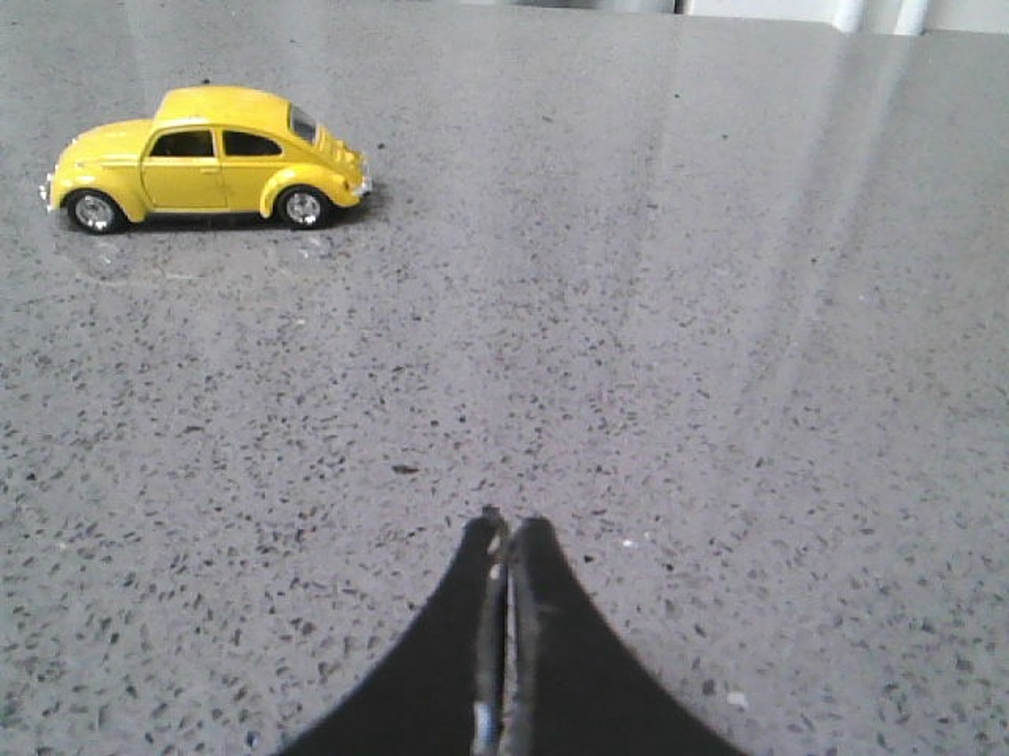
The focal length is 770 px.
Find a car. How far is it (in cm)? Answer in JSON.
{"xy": [223, 148], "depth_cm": 26.7}
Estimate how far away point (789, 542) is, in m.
0.179
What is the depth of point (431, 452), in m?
0.195
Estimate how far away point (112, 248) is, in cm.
26.8
